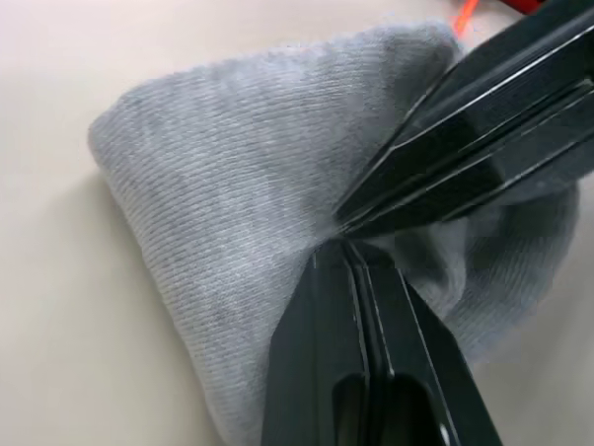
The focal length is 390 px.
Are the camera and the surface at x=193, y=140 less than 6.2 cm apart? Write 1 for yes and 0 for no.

0

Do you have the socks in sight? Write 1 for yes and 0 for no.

1

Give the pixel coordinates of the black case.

Black case not visible.

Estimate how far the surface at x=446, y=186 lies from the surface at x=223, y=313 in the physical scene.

Roughly 5.2 cm.

